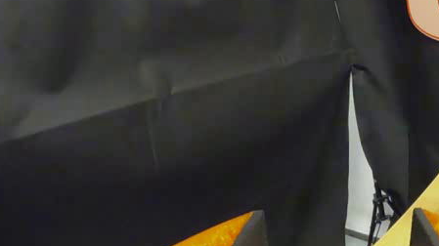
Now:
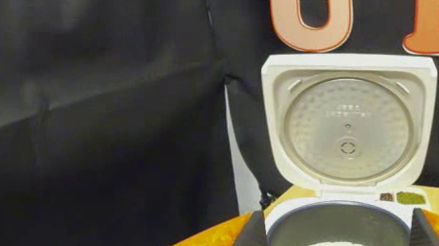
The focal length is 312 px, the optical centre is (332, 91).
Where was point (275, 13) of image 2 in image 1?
[411, 1]
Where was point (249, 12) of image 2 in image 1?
[376, 0]
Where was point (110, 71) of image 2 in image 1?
[241, 54]
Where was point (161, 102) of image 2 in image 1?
[292, 90]
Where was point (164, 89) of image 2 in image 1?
[295, 77]
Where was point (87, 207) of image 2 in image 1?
[200, 204]
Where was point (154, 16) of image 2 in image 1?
out of view
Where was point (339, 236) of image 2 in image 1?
out of view
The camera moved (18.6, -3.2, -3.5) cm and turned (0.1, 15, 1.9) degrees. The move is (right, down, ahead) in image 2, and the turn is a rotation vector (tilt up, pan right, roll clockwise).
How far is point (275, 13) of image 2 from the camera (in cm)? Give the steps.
Same point in image 1: (411, 1)
Lens distortion: too large to triangulate
Depth ≈ 100.7 cm
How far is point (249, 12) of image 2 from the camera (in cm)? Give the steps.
Same point in image 1: (376, 0)
Lens distortion: too large to triangulate
Depth ≈ 107.7 cm
